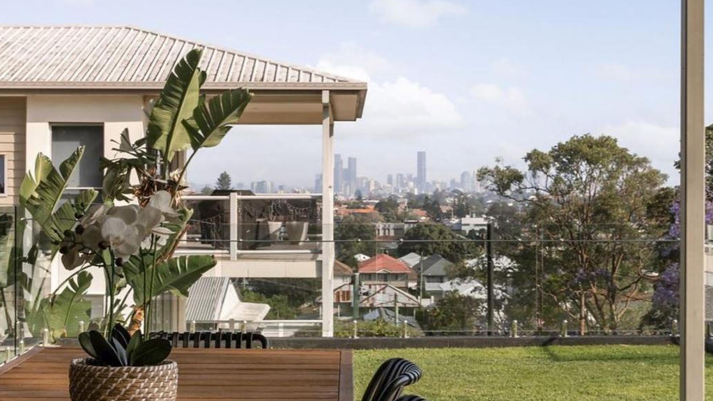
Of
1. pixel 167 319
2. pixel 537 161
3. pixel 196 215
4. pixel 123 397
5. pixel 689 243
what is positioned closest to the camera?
pixel 123 397

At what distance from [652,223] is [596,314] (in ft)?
14.5

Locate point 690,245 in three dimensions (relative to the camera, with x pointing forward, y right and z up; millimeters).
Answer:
(3091, 1127, -151)

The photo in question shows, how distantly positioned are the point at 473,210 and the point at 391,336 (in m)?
6.43

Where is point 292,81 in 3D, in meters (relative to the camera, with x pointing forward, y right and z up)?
(10.68, -0.75, 1.39)

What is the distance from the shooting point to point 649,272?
9.99 m

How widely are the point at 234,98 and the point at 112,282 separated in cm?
434

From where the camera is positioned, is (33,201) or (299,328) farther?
(299,328)

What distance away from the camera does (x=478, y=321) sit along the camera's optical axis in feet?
32.7

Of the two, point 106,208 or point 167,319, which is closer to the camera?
point 106,208

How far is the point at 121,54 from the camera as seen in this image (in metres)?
12.0

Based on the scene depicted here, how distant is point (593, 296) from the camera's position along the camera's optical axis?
403 inches

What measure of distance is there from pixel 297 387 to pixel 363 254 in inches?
261

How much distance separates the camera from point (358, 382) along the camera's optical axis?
8413 mm

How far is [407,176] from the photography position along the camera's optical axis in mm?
25223

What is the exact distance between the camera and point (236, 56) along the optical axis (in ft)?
39.2

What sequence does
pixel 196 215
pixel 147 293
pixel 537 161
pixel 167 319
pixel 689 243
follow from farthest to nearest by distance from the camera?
1. pixel 537 161
2. pixel 196 215
3. pixel 167 319
4. pixel 147 293
5. pixel 689 243

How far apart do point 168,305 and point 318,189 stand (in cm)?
375

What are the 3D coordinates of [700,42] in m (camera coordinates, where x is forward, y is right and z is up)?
(3.15, 1.19, 0.54)

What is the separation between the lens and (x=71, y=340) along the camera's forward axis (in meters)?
7.88

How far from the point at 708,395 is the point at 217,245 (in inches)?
208

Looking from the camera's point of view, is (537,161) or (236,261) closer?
(236,261)

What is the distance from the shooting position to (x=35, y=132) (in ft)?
36.0
